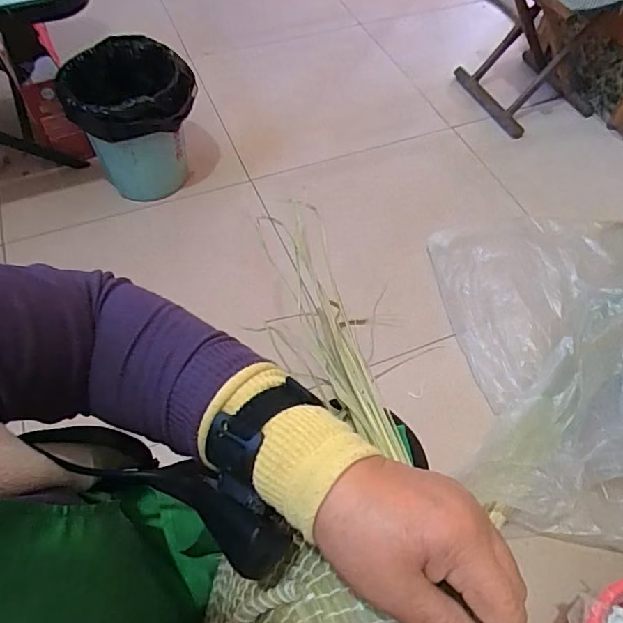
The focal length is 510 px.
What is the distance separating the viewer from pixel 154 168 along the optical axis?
120.5 cm

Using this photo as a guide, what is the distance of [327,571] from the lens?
30.6cm

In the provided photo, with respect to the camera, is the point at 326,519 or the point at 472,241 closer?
the point at 326,519

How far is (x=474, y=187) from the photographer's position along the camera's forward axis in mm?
1331

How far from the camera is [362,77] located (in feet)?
5.40

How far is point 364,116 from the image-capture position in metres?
1.56

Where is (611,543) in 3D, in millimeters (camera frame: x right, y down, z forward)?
(480, 372, 823)

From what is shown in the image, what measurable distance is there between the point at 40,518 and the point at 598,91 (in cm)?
177.0

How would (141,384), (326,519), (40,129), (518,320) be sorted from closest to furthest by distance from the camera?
1. (326,519)
2. (141,384)
3. (518,320)
4. (40,129)

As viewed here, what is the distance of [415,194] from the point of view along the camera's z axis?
4.355ft

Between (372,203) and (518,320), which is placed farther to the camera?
(372,203)

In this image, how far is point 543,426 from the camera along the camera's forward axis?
0.87 meters

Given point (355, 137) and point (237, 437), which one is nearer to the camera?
point (237, 437)

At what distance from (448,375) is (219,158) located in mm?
875

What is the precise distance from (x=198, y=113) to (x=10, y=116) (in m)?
0.57

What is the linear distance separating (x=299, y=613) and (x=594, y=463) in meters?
0.69

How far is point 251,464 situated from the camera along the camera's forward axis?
0.28 m

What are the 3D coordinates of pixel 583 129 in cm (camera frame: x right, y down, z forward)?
(78.3, -52.2, 148.0)

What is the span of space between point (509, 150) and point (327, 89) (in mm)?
592

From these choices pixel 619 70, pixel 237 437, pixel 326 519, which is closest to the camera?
pixel 326 519

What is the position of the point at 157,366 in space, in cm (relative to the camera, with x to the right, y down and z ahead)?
(-9.6, 3.4, 32.0)

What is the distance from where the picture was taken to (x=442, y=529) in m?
0.23

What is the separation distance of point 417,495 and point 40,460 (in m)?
0.21
